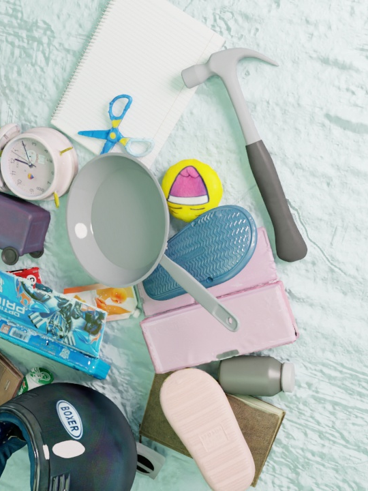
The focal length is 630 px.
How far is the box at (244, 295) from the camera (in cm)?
93.8
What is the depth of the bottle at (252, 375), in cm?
94.3
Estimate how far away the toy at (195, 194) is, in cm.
91.5
